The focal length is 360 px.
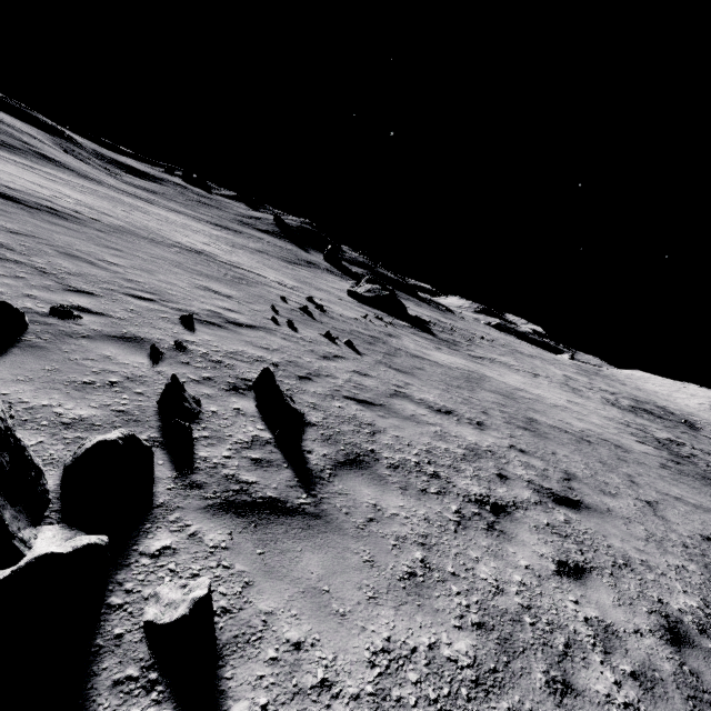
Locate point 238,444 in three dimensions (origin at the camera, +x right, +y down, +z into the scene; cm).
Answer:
(-138, 105, 418)

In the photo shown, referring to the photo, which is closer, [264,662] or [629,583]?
[264,662]

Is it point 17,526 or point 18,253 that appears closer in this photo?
point 17,526

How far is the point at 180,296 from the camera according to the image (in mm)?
9328

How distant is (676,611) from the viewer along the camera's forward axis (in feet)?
14.7

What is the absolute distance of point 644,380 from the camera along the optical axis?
238ft

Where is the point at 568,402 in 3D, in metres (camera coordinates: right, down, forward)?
(11.87, 2.63, 19.83)

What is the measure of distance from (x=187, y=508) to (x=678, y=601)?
6.28 metres

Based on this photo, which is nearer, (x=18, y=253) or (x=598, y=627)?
(x=598, y=627)

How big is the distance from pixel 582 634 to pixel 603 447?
1079 centimetres

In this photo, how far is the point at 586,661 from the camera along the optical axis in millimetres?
3160

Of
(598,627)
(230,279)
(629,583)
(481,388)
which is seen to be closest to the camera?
(598,627)

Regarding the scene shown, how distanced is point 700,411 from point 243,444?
6994cm

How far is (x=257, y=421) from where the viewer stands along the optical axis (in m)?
4.85

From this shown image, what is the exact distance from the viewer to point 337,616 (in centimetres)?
265

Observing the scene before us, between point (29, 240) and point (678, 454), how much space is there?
25.3m

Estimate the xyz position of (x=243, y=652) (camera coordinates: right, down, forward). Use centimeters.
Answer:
(-68, 182, 217)

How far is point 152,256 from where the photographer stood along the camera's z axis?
12891mm

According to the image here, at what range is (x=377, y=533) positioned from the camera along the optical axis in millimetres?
3672

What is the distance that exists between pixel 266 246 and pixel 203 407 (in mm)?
50901

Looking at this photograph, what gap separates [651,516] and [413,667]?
7.84 meters

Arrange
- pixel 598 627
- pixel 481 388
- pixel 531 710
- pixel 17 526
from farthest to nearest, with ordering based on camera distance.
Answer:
pixel 481 388, pixel 598 627, pixel 531 710, pixel 17 526

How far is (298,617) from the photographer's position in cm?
252
